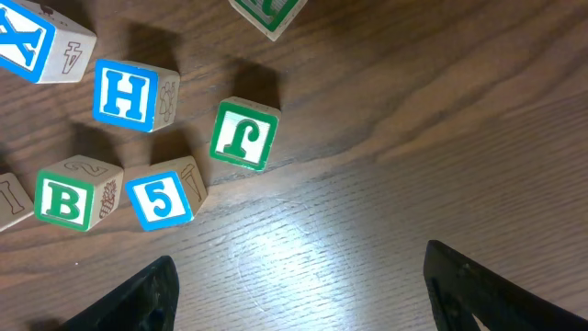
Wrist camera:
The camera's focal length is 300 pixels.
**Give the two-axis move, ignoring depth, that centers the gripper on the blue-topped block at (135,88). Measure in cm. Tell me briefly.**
Shift 7.5 cm left and 4.5 cm up.

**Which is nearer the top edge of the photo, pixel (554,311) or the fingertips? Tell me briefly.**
The fingertips are nearer the top of the photo than pixel (554,311).

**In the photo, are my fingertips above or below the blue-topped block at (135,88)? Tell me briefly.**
In the photo, the fingertips are below the blue-topped block at (135,88).

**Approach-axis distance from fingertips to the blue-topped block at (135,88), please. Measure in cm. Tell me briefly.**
The blue-topped block at (135,88) is 7.2 cm ahead.

